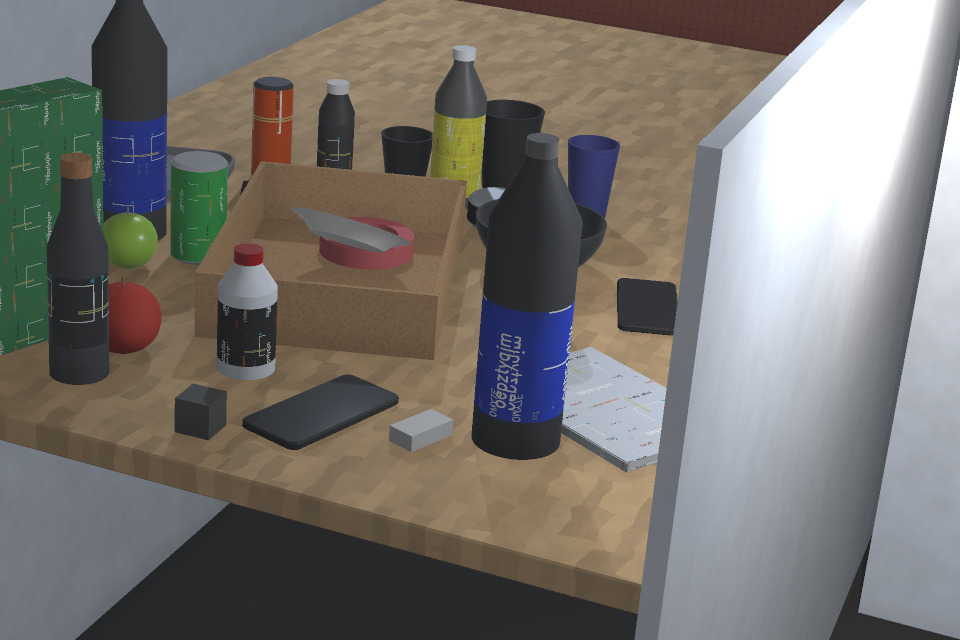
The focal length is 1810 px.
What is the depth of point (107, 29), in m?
2.098
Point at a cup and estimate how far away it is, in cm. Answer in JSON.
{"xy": [592, 170], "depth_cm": 231.0}
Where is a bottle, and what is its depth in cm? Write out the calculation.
Location: (247, 317)
Edges: (245, 379), (249, 244)
Size in pixels = sqrt((249 - 245)^2 + (379 - 244)^2) = 135 px
True size: about 14.0 cm
Distance = focal length * true size / size in pixels = 1810 * 14.0 / 135 = 187.7 cm
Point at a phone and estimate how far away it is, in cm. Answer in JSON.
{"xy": [320, 412], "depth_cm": 178.9}
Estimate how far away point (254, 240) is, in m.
2.217
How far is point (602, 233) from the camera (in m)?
2.165
